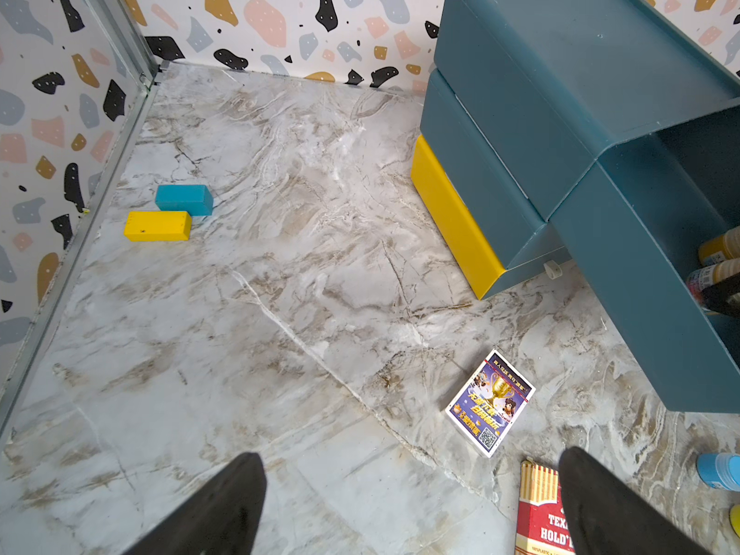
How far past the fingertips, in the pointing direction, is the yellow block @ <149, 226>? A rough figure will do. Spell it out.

two hundred seventy-three millimetres

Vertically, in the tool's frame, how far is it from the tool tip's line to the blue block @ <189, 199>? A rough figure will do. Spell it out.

up: eleven millimetres

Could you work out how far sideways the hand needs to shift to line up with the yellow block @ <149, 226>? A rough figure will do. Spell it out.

left: two hundred ninety-one millimetres

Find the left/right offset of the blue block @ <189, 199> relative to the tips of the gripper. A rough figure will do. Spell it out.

left: two hundred fifty-four millimetres

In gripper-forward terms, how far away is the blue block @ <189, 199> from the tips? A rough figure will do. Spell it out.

two hundred ninety-seven millimetres

